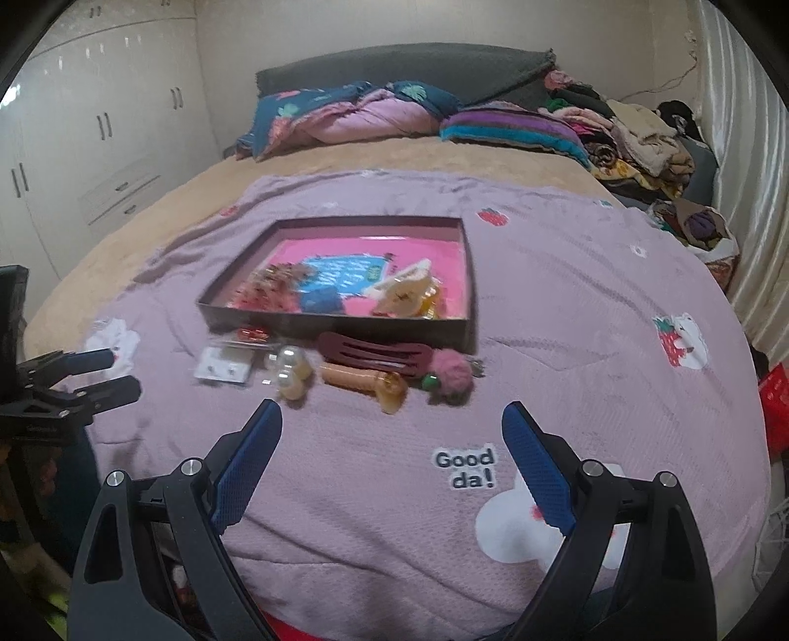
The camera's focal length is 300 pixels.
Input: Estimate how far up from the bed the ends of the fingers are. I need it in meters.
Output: 0.100 m
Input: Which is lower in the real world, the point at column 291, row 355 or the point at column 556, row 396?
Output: The point at column 556, row 396
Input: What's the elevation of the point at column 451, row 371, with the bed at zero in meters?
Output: 0.025 m
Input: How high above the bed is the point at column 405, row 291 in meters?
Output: 0.033 m
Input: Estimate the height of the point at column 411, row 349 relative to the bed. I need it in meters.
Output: 0.015 m
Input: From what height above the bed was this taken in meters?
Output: 0.217 m
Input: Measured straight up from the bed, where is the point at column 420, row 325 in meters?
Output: 0.028 m
